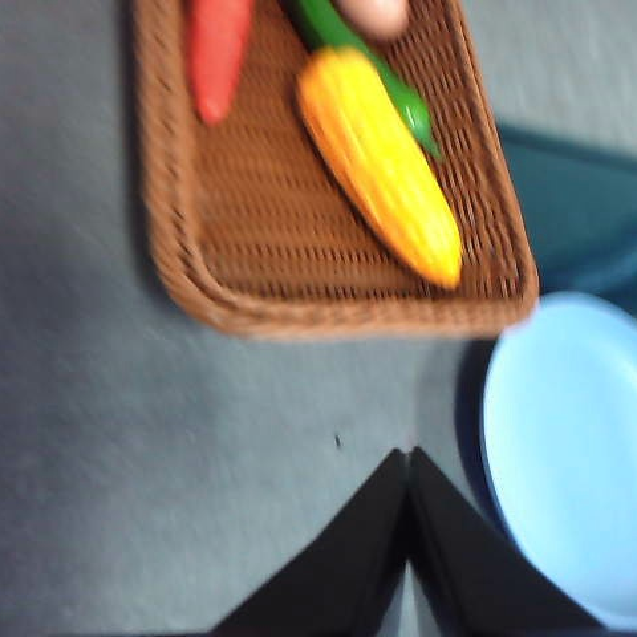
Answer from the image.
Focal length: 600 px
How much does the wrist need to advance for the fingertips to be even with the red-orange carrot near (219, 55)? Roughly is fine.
9 inches
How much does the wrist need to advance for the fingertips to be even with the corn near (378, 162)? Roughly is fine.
9 inches
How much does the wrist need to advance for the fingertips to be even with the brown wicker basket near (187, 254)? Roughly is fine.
5 inches
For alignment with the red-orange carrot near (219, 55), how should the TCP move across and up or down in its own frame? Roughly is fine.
Left by 4 inches, up by 4 inches
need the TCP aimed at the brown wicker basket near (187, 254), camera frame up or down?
Up
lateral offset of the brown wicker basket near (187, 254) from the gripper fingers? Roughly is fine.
Left by 3 inches
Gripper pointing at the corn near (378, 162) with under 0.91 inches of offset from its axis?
Nope
